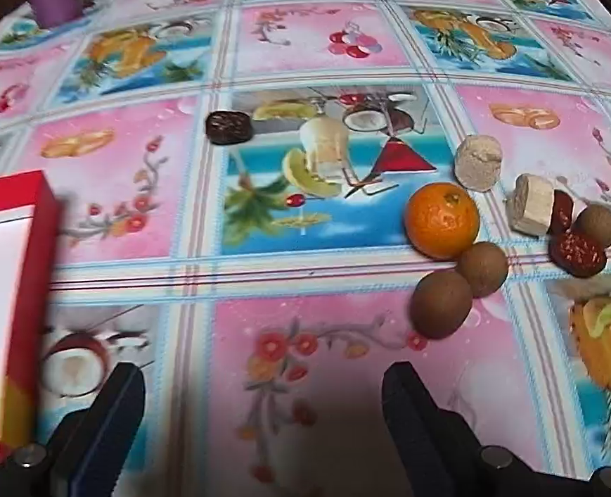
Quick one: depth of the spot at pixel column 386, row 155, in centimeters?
22.3 centimeters

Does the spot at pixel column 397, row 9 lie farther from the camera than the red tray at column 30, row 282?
Yes

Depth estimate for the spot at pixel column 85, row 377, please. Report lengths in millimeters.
150 millimeters

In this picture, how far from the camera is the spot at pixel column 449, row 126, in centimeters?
23.8 centimeters

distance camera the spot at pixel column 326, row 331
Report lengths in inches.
6.4 inches

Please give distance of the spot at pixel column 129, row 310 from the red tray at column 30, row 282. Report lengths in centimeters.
4.5 centimeters

